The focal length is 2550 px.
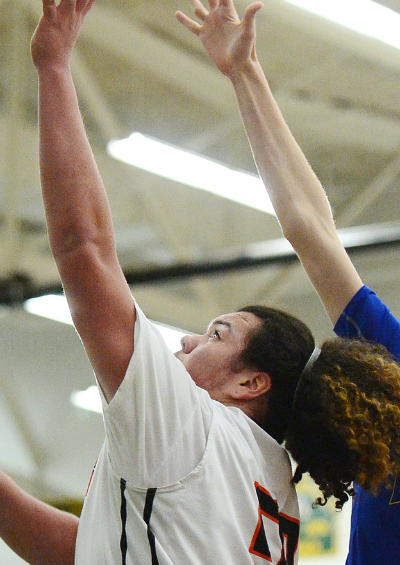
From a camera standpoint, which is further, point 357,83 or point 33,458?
point 33,458

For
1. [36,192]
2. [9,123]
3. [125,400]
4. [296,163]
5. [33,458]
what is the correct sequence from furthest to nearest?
[33,458]
[36,192]
[9,123]
[296,163]
[125,400]

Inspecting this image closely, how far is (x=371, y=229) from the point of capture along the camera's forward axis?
22.7 meters

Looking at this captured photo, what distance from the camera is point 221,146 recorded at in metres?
27.4

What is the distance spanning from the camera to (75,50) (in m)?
23.7

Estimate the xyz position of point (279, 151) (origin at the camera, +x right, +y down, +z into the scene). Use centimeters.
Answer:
(22, -37, 723)

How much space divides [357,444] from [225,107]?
20757mm

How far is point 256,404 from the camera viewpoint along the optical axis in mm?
6200

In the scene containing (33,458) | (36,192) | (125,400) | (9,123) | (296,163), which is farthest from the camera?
(33,458)

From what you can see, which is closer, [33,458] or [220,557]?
[220,557]

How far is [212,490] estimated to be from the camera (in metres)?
5.46

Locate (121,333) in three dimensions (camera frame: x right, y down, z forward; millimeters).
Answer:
(-163, 106, 5291)

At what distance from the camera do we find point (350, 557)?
704 centimetres

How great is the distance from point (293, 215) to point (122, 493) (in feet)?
6.08

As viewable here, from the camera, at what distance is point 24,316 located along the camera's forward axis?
3517cm

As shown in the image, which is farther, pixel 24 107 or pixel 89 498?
pixel 24 107

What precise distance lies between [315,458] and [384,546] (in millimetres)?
782

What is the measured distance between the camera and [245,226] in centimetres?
2905

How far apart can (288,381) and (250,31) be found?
1.37 meters

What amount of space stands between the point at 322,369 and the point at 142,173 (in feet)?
66.1

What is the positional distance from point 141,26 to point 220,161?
101 inches

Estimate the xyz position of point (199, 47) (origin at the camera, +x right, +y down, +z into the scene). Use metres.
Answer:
(0.00, -2.31, 25.12)

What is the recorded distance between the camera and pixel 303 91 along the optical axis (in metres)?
26.4
